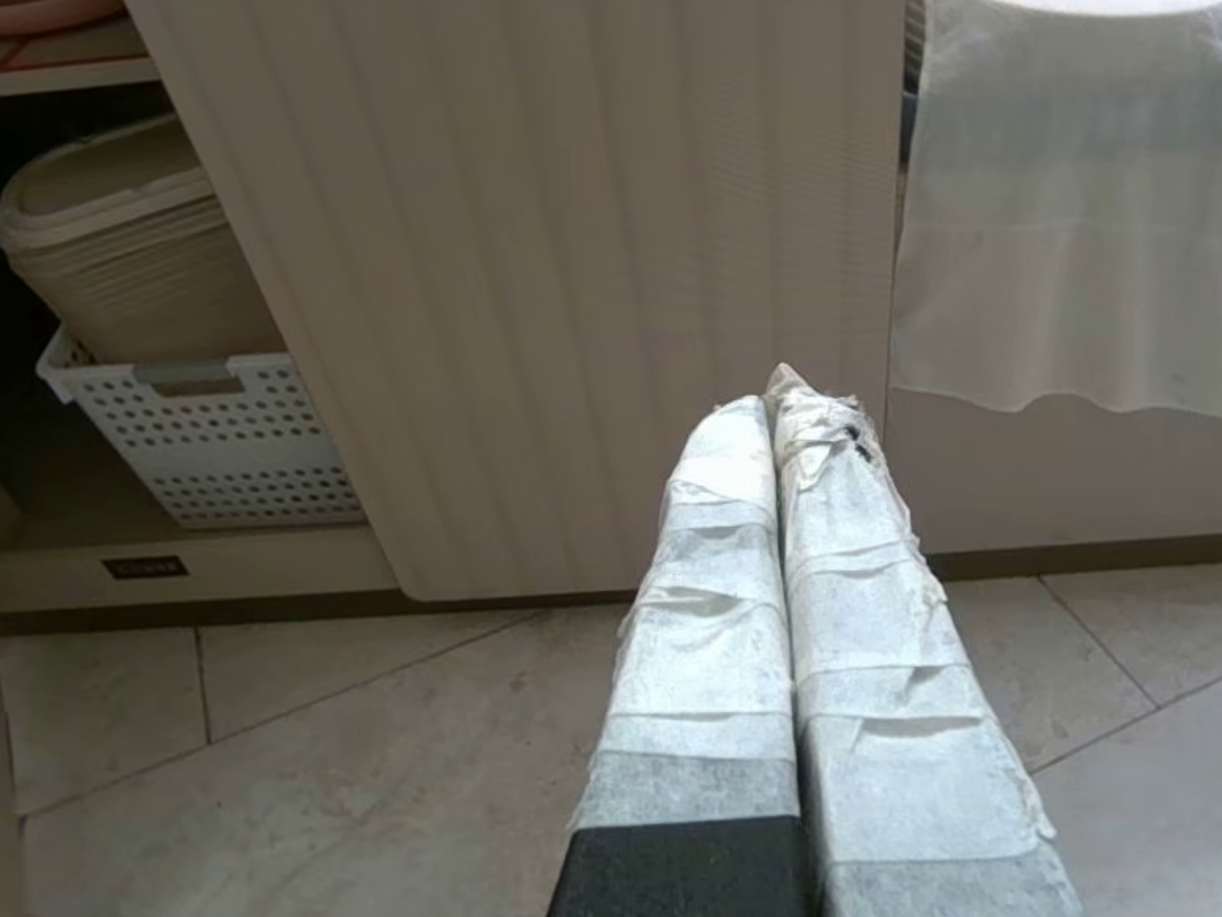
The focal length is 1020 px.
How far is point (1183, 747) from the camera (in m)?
0.763
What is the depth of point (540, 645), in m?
0.895
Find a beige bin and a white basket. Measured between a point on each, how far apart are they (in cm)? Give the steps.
Beige bin: pixel (114, 230), depth ≈ 73.1 cm
White basket: pixel (213, 427), depth ≈ 83.9 cm
Difference in the image plane ≈ 14.0 cm
Depth difference = 83.9 - 73.1 = 10.8 cm
Straight-line distance = √(difference in the image plane² + depth difference²) = √(14.0² + 10.8²) = 17.7 cm
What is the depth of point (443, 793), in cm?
80.6
